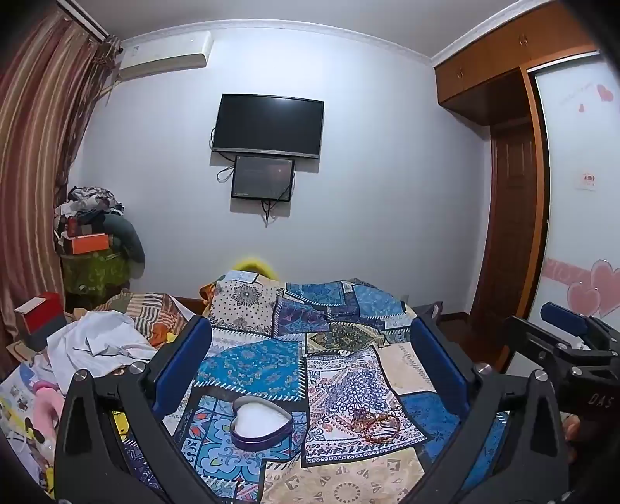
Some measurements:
Which is the more distant of the patchwork bedspread at pixel (295, 349) and the dark television at pixel (268, 126)?
Answer: It's the dark television.
Which has more distance from the camera: the open heart-shaped box at pixel (260, 422) or the point at (177, 123)?
Answer: The more distant is the point at (177, 123).
Estimate depth: the point at (372, 328).
Answer: Roughly 0.73m from the viewpoint.
The point at (444, 366) — depth?
Answer: Looks like 0.08m.
closest to cam between the point at (484, 167) and the point at (357, 57)?
Answer: the point at (357, 57)
Compute the norm of the vector from the point at (138, 90) to the patchwork bedspread at pixel (295, 349).
Answer: 2.20m or so.
